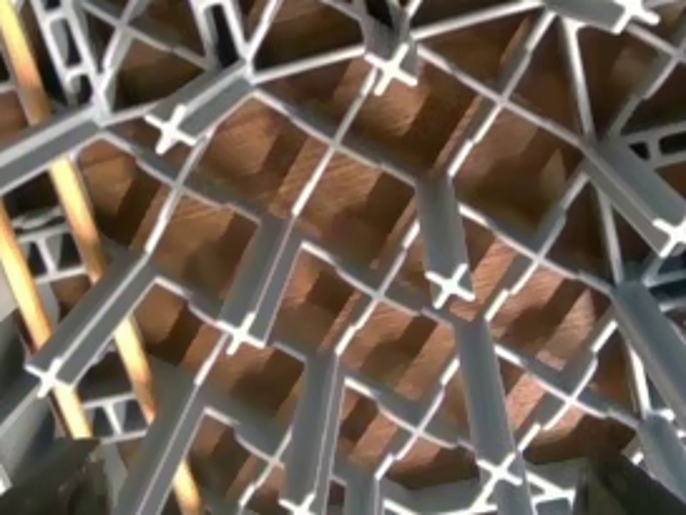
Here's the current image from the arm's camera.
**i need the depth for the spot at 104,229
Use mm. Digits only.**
297

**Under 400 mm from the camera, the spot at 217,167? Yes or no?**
Yes

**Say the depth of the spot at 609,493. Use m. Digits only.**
0.084

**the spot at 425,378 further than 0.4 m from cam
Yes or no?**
No

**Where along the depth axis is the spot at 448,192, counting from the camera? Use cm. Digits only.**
26.2

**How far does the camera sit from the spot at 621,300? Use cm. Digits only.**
27.0

